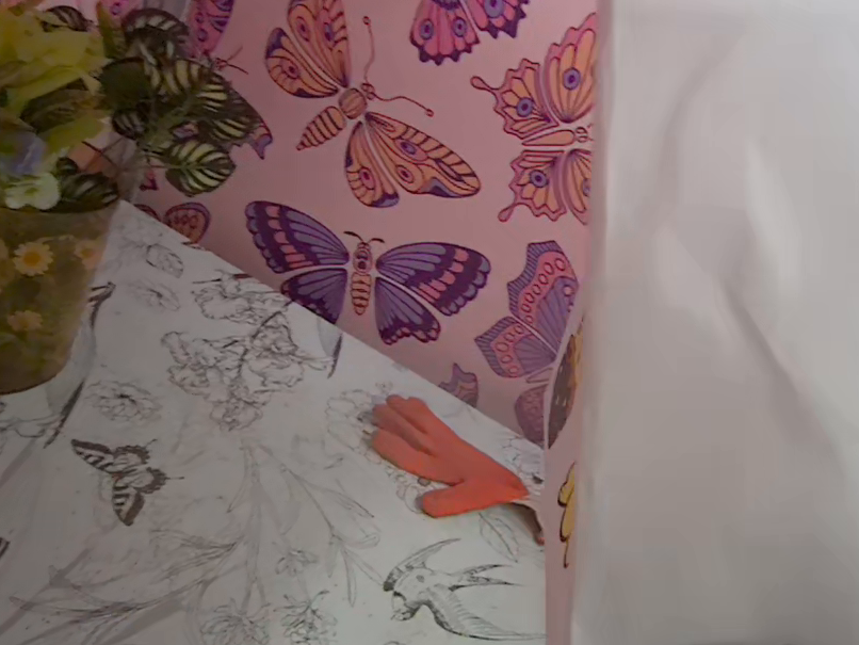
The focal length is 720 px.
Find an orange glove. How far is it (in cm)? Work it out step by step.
Pixel: (417, 442)
Edges: (374, 418), (487, 506)
Size in pixels = √((487 − 374)² + (506 − 418)²) = 143 px
True size ≈ 14.3 cm
Distance = focal length × true size / size in pixels = 720 × 14.3 / 143 = 72.0 cm
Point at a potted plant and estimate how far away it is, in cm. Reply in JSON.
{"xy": [19, 105], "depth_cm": 49.9}
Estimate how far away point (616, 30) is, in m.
0.092
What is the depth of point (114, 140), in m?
0.635
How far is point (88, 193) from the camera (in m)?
0.593
